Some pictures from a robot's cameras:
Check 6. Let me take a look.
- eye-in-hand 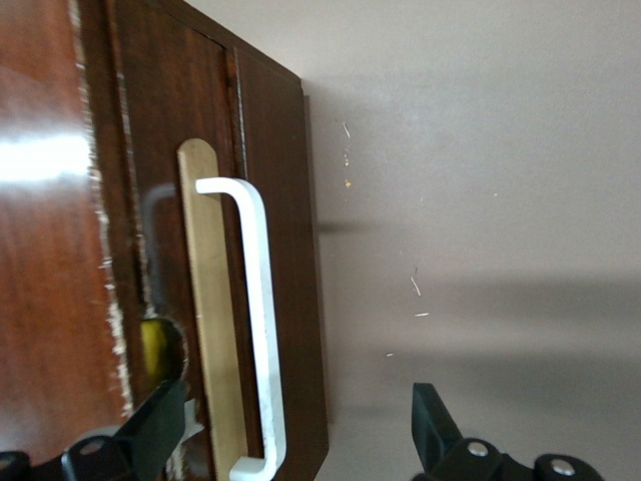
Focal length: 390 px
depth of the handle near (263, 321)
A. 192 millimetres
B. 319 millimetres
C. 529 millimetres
A
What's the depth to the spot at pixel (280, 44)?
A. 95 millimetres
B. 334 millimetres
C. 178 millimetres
B
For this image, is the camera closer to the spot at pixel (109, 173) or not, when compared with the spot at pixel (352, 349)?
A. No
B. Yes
B
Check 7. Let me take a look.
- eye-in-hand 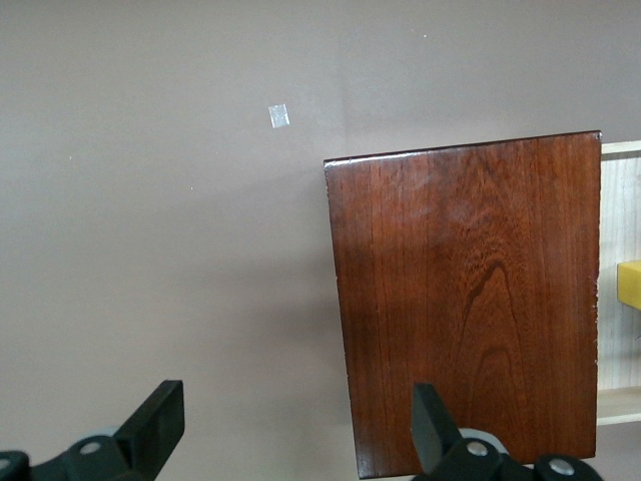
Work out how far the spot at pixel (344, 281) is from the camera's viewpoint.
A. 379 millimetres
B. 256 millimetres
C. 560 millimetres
A
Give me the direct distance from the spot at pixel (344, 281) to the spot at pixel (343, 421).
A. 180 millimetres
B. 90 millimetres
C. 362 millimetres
C
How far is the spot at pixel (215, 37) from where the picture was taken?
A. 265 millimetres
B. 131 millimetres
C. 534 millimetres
C
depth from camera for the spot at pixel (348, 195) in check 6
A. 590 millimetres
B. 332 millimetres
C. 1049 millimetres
B
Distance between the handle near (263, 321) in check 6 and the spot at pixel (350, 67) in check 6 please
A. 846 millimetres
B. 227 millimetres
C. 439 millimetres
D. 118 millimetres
B
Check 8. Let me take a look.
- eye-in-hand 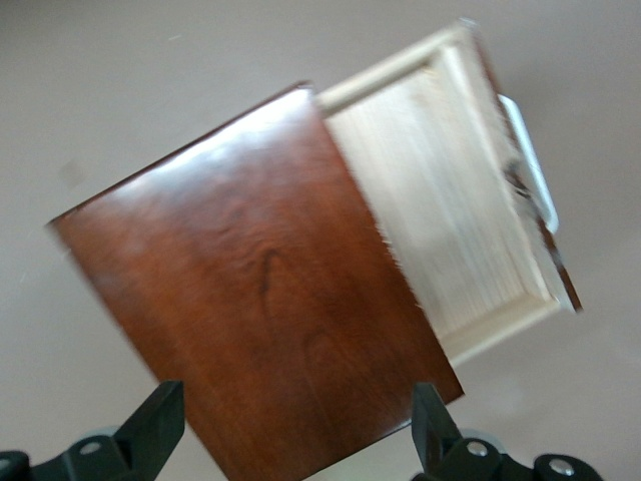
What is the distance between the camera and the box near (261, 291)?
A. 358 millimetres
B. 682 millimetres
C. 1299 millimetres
A
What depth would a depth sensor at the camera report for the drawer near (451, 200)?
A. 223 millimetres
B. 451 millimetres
B
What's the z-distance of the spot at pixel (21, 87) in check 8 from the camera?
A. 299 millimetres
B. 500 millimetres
B
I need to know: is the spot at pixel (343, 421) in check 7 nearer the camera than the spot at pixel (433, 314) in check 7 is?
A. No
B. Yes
A
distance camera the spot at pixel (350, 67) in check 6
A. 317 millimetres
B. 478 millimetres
A
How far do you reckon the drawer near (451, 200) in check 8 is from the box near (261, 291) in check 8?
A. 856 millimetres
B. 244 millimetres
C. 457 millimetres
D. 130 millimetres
B
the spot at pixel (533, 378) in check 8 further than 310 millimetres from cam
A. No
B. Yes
B
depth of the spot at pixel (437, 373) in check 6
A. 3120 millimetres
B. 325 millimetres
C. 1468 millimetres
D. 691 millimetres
B
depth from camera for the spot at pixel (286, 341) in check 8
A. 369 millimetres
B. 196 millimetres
A
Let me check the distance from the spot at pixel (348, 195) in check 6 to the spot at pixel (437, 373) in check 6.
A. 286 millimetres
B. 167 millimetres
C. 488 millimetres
B
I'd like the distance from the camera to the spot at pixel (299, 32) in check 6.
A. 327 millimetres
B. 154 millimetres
A
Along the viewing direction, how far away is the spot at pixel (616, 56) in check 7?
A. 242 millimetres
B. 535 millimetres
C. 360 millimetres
B
